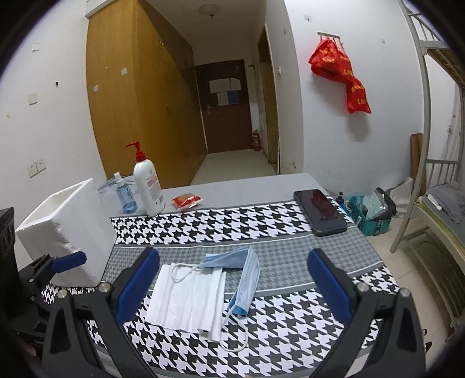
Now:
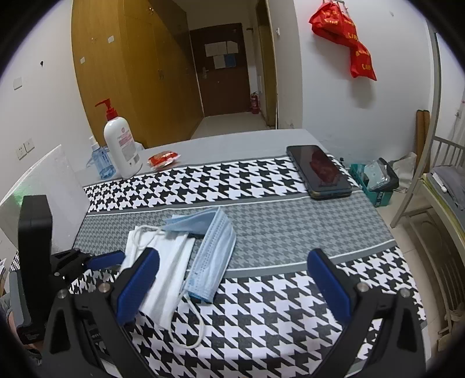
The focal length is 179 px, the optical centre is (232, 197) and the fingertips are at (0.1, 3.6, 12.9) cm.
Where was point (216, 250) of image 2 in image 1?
[251, 277]
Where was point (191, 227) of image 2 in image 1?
[225, 263]
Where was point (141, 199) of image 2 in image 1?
[171, 236]
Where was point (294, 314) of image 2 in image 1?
[308, 319]
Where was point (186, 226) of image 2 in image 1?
[221, 262]
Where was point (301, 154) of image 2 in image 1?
[305, 198]
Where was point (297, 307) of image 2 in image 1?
[309, 314]
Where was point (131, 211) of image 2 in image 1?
[164, 246]
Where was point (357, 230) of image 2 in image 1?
[351, 256]
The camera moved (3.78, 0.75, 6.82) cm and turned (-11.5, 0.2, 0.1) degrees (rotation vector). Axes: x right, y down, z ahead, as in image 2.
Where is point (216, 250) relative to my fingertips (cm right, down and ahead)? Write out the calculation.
In image 1: (251, 277)
Lens distortion: small
Corrected for the turn = (251, 277) rotated by (11.5, -0.2, -0.1) degrees = (249, 237)
Parallax in x = 249 - 216 = 33 px
Pixels from centre = 249 - 232 = 17 px
Depth = (focal length * move right - pixels from centre * move ahead) / parallax = (179 * 3.78 - 17 * 6.82) / 33 = (676.62 - 115.94) / 33 = 560.68 / 33 = 17.0 cm
Right of the camera: about -1.6 cm
Down from the camera: about 5.2 cm
Offset = (right, down, depth) - fingertips = (-1.6, 5.2, 17.0) - (0.1, 3.6, 12.9) = (-1.7, 1.6, 4.1) cm
Between the fingers? no
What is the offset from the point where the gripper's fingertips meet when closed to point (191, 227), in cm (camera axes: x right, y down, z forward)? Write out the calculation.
In image 1: (225, 263)
Lens distortion: small
Corrected for the turn = (225, 263) rotated by (11.5, -0.2, -0.1) degrees = (225, 225)
Parallax in x = 225 - 191 = 34 px
Pixels from centre = 225 - 232 = -7 px
Depth = (focal length * move right - pixels from centre * move ahead) / parallax = (179 * 3.78 - (-7) * 6.82) / 34 = (676.62 - (-47.74)) / 34 = 724.36 / 34 = 21.3 cm
Right of the camera: about -5.1 cm
Down from the camera: about 3.6 cm
Offset = (right, down, depth) - fingertips = (-5.1, 3.6, 21.3) - (0.1, 3.6, 12.9) = (-5.2, 0.0, 8.4) cm
Between the fingers? no
